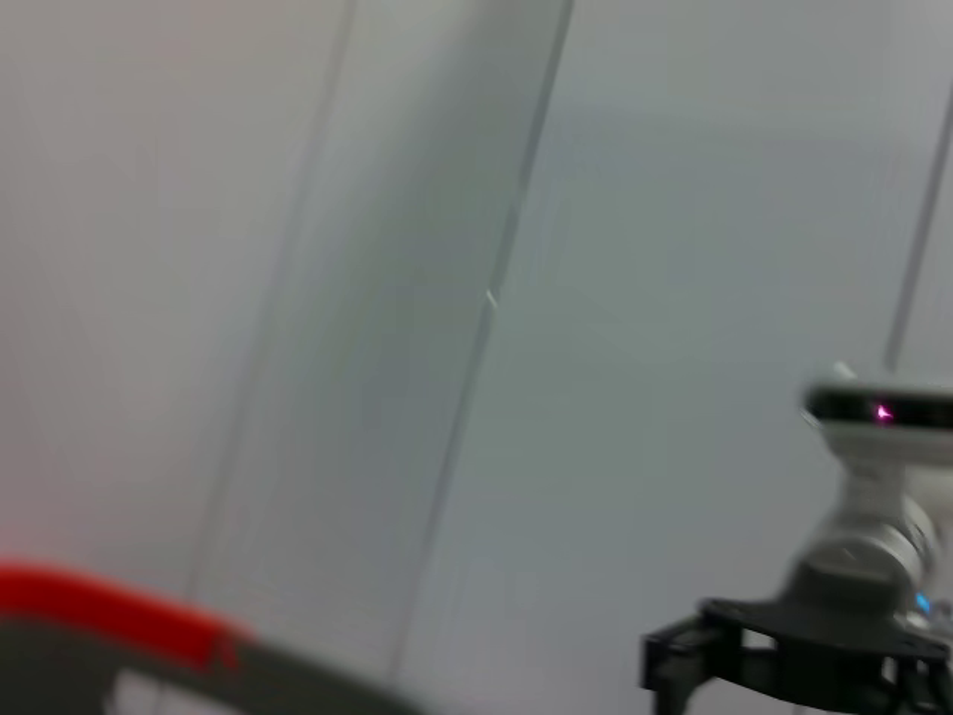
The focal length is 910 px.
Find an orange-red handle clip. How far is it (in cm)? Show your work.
Pixel: (104, 611)
Edges: (110, 637), (124, 587)
Apparent size = √((124 - 110)² + (637 - 587)²) = 52 px
Actual size ≈ 2.4 cm
Distance from the camera = focal length × actual size / apparent size = 910 × 2.4 / 52 = 42.0 cm
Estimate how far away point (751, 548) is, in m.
0.85
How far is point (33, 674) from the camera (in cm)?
43.9
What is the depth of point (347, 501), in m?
0.82
